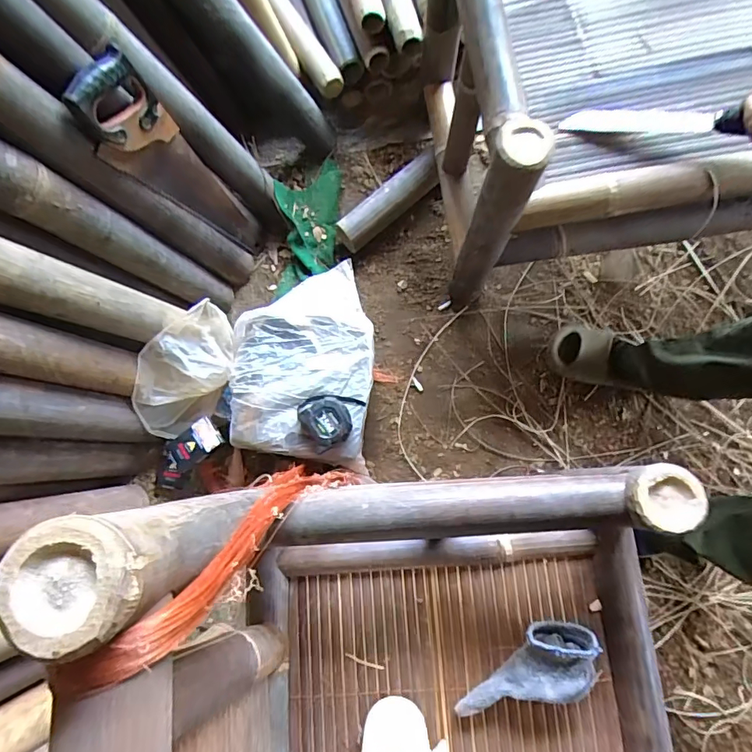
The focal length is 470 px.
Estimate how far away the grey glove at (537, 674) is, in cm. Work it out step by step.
Opposite edges: (455, 704), (594, 686)
Actual span: about 16.6 cm
Span in the image = sqrt((594 - 455)^2 + (704 - 686)^2) = 140 px
Distance from the camera = focal length * actual span / span in the image = 470 * 16.6 / 140 = 55.7 cm
